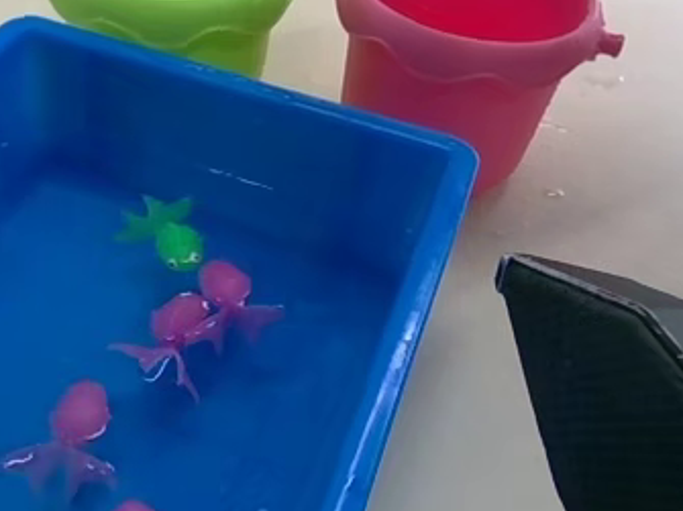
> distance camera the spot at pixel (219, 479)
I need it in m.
About 0.261 meters.
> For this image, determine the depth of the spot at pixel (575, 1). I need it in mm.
The camera is 399 millimeters from the spot at pixel (575, 1).
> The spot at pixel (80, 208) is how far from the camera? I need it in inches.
It's 13.5 inches away.
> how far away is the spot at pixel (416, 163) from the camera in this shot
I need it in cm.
About 30.4 centimeters from the camera.
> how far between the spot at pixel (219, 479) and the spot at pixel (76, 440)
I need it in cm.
That's roughly 4.8 centimeters.
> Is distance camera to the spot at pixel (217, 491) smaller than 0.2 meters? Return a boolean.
False
